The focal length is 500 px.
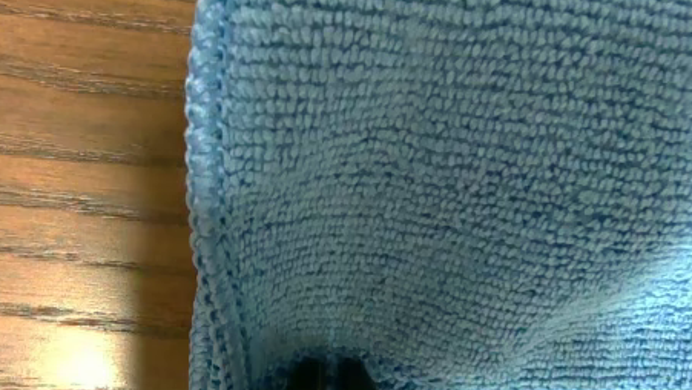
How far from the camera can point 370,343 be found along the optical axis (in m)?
0.093

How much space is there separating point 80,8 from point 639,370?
0.409 feet

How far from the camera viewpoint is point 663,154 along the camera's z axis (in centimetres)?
8.5

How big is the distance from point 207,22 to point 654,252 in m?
0.085

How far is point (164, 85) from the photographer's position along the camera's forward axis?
89 mm

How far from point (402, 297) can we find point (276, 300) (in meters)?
0.023

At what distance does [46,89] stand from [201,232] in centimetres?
3.8

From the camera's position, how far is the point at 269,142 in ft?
0.261

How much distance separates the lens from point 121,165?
8.9 cm

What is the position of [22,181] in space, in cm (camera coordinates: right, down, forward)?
(-5.8, -0.2, 8.7)

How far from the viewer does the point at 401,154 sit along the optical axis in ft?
0.272

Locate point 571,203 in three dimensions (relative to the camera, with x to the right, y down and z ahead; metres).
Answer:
(0.038, 0.001, 0.086)

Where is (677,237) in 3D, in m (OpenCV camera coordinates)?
(0.058, 0.007, 0.089)

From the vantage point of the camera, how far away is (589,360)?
97mm

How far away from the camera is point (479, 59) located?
79 mm

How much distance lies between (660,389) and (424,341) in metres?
0.051

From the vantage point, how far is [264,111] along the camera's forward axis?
0.078 metres

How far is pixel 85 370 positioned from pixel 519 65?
95 mm
